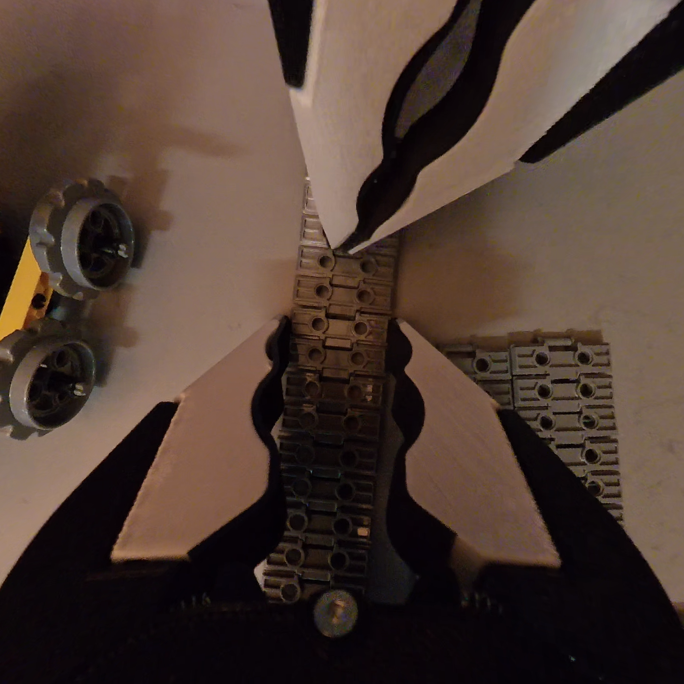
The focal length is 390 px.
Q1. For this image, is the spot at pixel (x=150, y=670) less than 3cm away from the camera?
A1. No

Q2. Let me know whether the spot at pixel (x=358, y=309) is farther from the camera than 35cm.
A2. No

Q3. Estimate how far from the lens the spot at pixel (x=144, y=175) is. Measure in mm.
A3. 162mm

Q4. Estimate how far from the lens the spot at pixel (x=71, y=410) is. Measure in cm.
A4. 13.4cm

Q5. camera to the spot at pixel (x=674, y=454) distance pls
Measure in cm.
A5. 15.0cm

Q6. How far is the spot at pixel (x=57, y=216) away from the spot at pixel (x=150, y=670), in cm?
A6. 12.2cm

